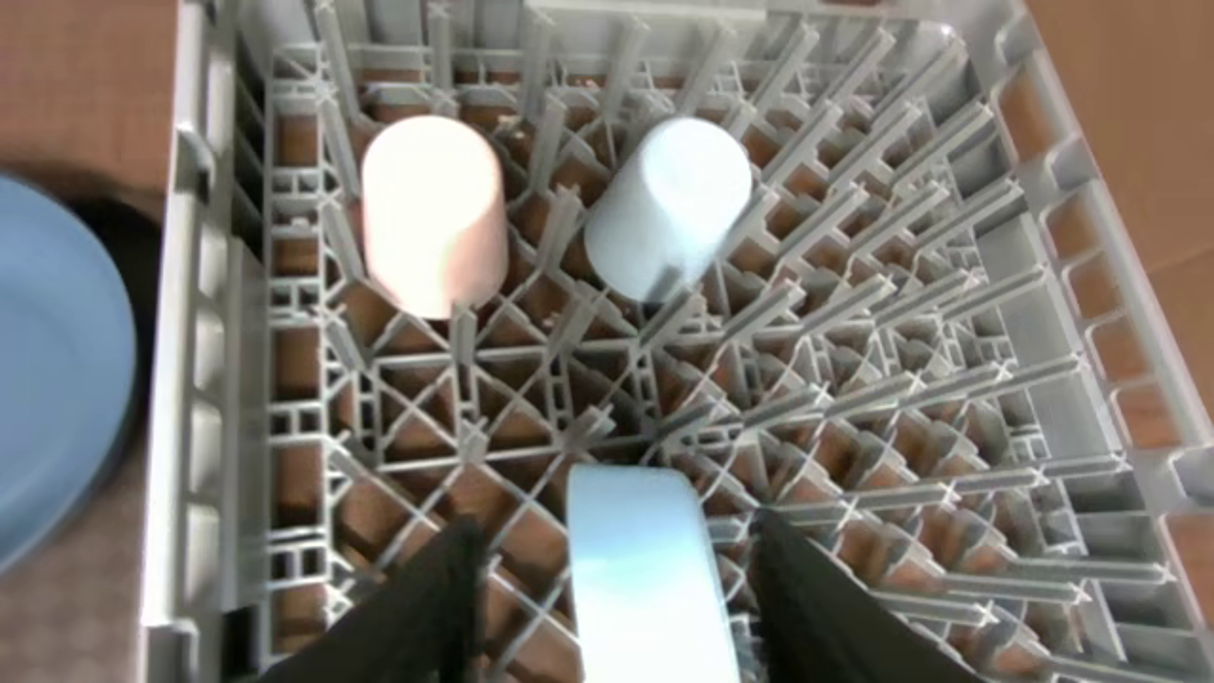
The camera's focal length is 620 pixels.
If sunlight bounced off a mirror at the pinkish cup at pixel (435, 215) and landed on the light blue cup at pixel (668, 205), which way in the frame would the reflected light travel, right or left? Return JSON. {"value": "right"}
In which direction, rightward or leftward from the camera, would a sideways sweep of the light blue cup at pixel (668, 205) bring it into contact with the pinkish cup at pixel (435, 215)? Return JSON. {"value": "leftward"}
